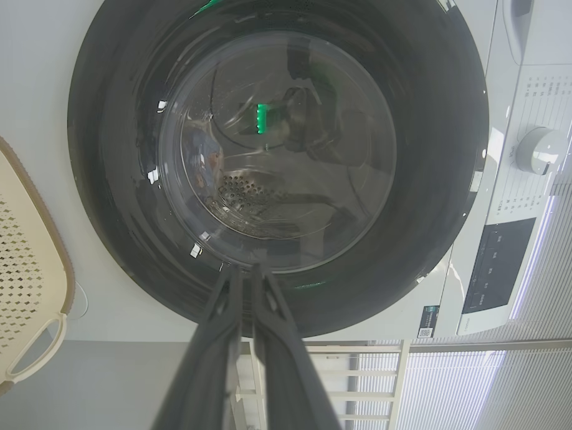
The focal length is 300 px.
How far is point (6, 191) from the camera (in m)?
0.393
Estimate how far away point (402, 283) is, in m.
0.404
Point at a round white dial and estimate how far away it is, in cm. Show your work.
Pixel: (544, 142)
Edge pixels: (534, 172), (549, 128)
Size in the image = sqrt((549 - 534)**2 + (172 - 128)**2) = 46 px
Actual size ~ 5.5 cm
Depth = focal length * actual size / size in the image = 300 * 5.5 / 46 = 35.9 cm
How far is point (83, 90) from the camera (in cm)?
33.7
